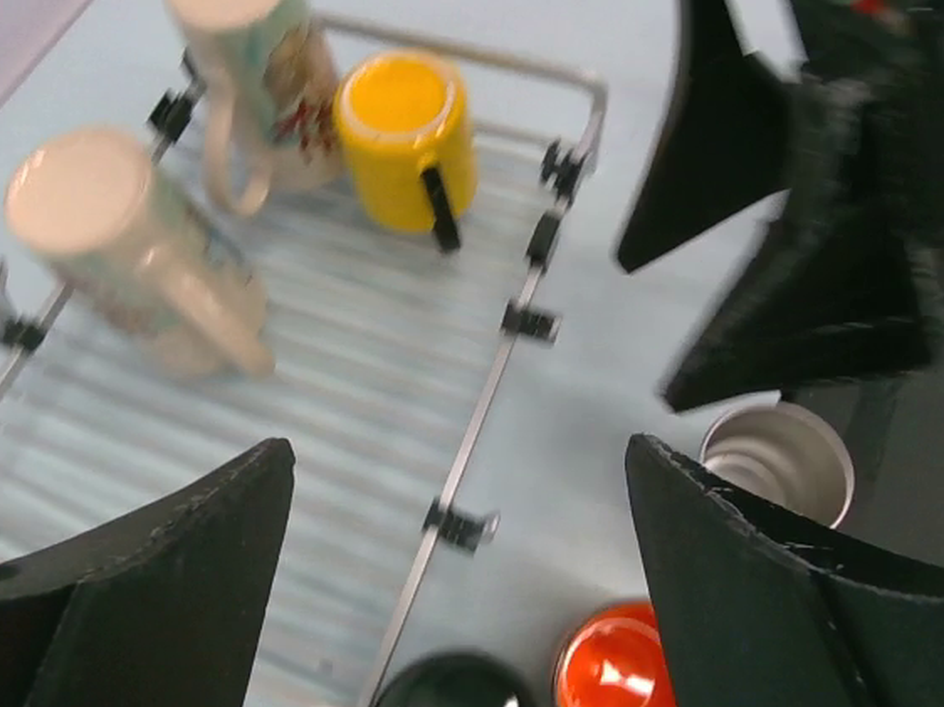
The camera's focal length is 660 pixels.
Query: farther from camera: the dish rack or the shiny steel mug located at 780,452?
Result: The dish rack
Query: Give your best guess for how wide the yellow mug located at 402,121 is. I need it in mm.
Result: 79 mm
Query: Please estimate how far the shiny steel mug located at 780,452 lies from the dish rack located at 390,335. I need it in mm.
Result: 271 mm
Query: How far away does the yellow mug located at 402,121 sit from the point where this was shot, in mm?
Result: 381 mm
